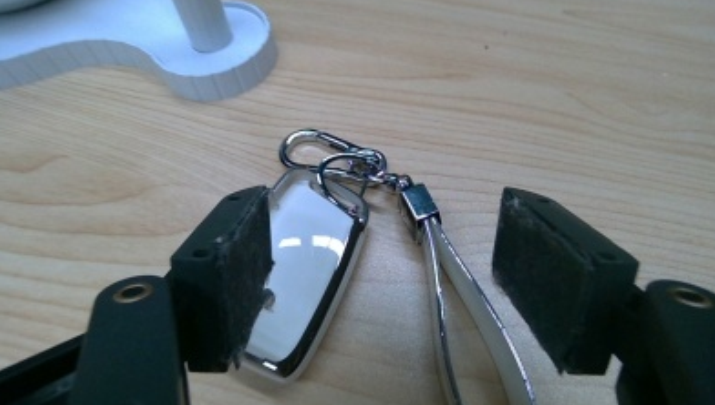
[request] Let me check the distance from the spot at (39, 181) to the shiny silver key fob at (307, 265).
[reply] Approximately 13.0 centimeters.
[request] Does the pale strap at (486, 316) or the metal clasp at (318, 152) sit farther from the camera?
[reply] The metal clasp.
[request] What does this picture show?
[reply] A black two-jawed gripper is positioned over a shiny key fob with metal rings and a strap on a light wood-grain surface, with part of a pale stand behind.
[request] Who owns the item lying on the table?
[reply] I can't tell who owns it from the photo.
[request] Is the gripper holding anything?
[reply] No, its jaws are open.
